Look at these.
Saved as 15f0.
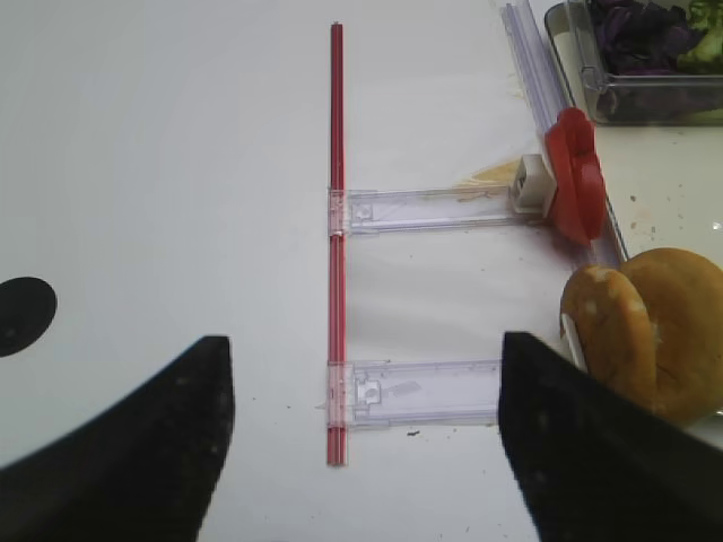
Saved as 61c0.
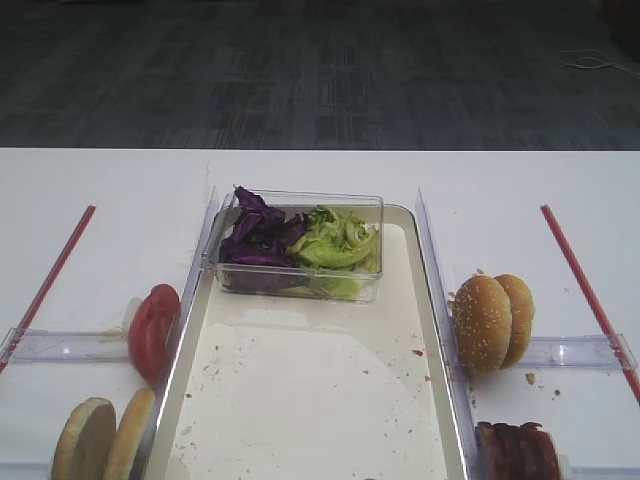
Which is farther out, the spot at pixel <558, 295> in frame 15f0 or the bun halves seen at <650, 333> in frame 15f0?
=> spot at pixel <558, 295> in frame 15f0
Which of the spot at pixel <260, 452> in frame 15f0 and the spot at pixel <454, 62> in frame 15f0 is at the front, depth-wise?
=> spot at pixel <260, 452> in frame 15f0
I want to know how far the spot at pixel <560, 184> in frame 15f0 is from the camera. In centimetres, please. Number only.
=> 34.5
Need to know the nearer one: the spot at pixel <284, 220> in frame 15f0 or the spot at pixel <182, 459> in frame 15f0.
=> spot at pixel <182, 459> in frame 15f0
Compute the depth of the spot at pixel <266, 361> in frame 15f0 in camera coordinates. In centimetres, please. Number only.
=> 34.8
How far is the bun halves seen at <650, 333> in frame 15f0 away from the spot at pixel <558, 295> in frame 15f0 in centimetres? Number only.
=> 11.3
